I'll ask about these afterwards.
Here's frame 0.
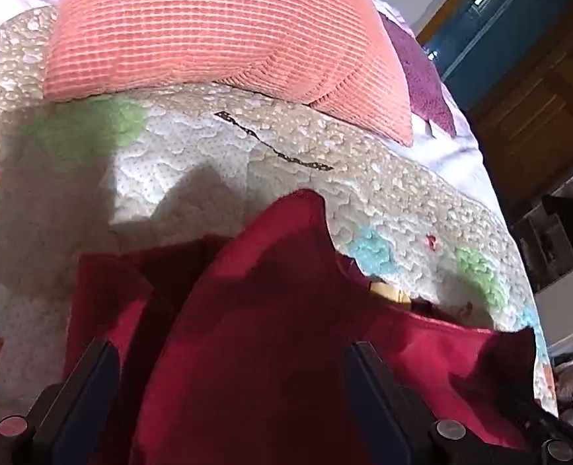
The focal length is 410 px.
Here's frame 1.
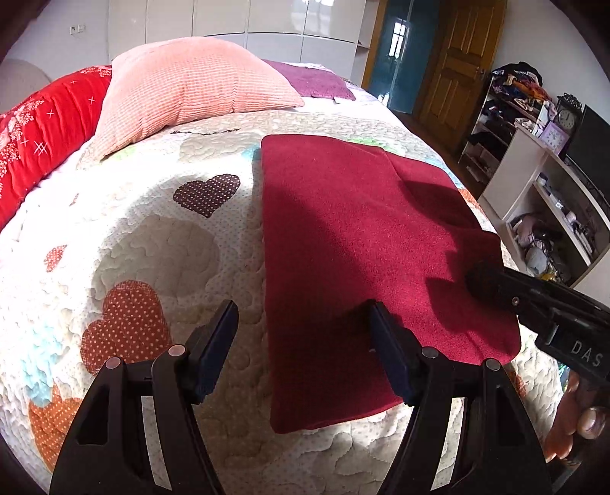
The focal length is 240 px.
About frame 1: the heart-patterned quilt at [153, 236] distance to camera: 197 millimeters.
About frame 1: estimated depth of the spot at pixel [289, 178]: 180 millimeters.
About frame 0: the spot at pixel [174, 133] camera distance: 296 millimeters.
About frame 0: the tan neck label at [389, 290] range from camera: 324 millimeters.
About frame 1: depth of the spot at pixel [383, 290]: 125 millimeters.
